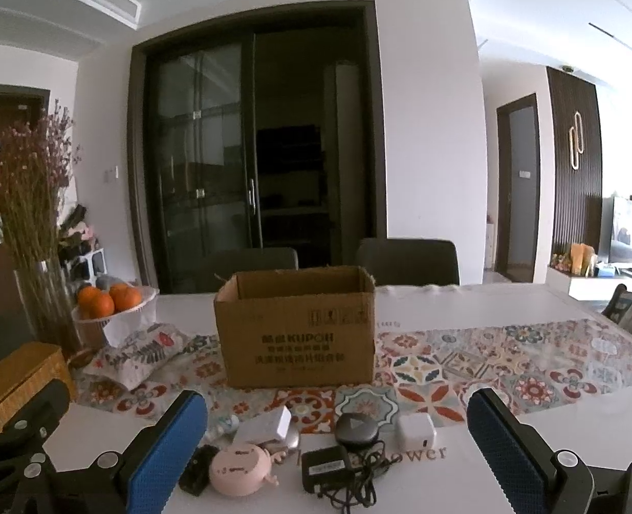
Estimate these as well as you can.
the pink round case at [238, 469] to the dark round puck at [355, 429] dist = 0.15 m
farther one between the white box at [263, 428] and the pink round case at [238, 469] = the white box
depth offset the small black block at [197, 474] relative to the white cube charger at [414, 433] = -0.04 m
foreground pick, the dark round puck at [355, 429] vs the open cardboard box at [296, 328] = the dark round puck
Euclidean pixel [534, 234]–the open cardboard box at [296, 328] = 3.17 m
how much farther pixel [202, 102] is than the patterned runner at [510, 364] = 1.28 m
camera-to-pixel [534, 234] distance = 2.65 m
